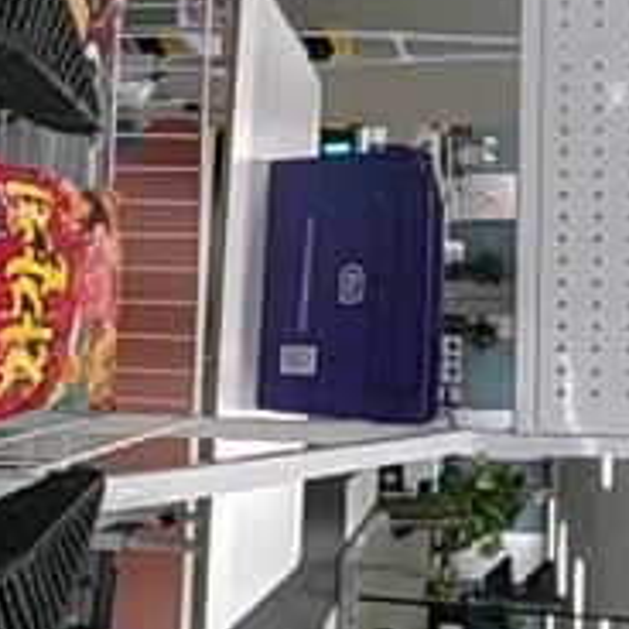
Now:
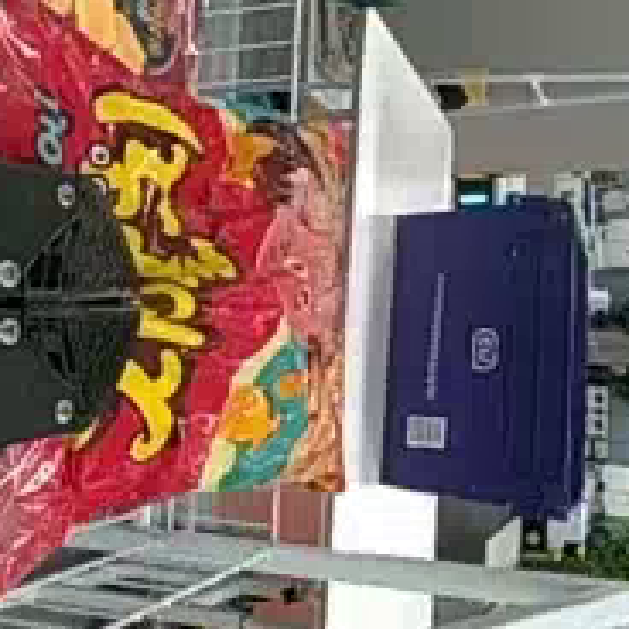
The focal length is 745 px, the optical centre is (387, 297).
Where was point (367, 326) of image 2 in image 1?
[245, 263]
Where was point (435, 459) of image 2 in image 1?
[307, 384]
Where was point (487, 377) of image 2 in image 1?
[353, 309]
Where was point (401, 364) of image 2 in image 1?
[275, 298]
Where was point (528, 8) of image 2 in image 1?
out of view
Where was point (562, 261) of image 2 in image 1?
[420, 201]
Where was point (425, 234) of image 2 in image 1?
[295, 178]
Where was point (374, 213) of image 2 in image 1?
[251, 157]
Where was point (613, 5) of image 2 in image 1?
out of view
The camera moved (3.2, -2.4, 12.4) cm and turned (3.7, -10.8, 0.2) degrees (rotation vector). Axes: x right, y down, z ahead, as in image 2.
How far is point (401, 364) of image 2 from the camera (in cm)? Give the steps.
In image 1: (275, 298)
Lens distortion: small
With the camera's turn undone = (275, 298) rotated by (-3.7, 10.8, -0.2) degrees = (416, 346)
Parallax in y = 346 - 364 = -18 px
Pixels from centre = 346 - 297 = 49 px
Depth = (focal length · move down - pixels from centre · move ahead) / parallax = (745 · (-2.4) - 49 · 12.4) / (-18) = (-1788 - 607.6) / (-18) = -2395.6 / (-18) = 133.1 cm
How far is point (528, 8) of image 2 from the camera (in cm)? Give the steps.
In image 1: out of view, so can't triangulate
Depth ≈ 224.5 cm
